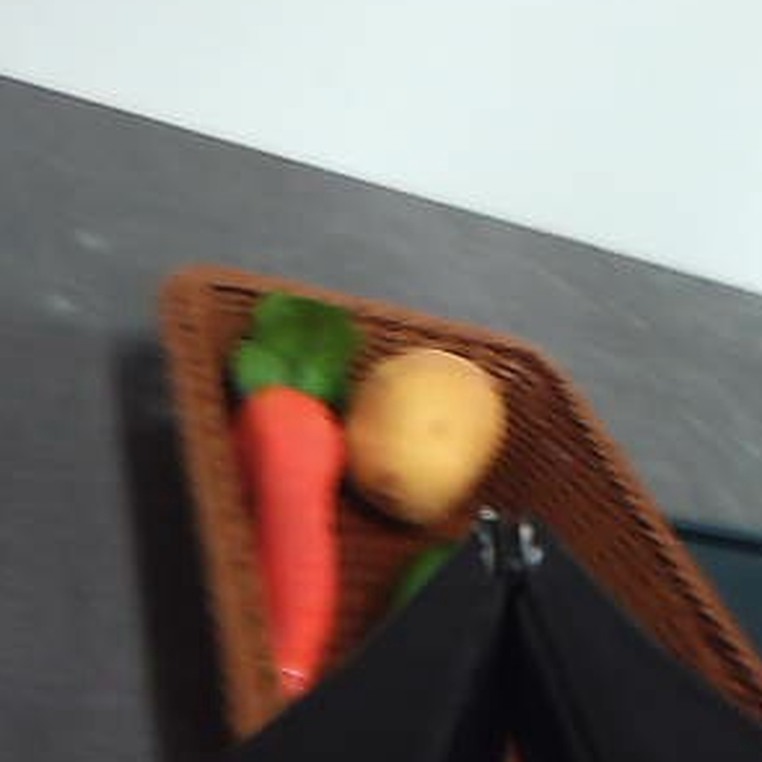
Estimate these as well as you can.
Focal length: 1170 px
Question: To bring the round yellow fruit near [428, 413] horizontally closer to the carrot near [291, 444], is moving it leftward in the image the wrong way?
Answer: No

Question: If the image were mirrored left-to-right, which side would the carrot be on relative to the round yellow fruit near [428, 413], left or right?
Answer: Right

